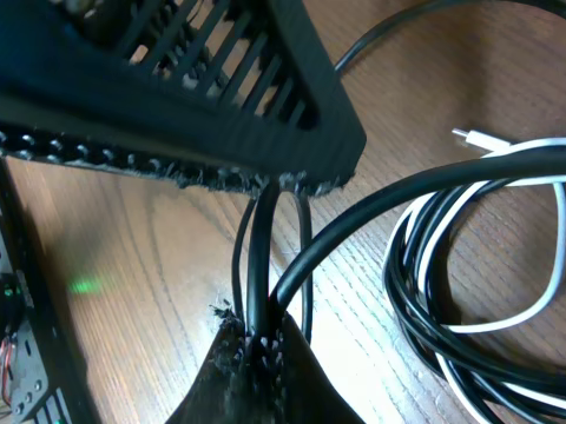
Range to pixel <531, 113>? 173 mm.
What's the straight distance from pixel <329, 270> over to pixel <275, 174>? 142 mm.
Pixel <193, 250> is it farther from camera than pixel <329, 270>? Yes.
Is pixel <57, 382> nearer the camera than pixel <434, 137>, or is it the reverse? Pixel <434, 137>.
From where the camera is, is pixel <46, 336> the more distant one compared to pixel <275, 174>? Yes.
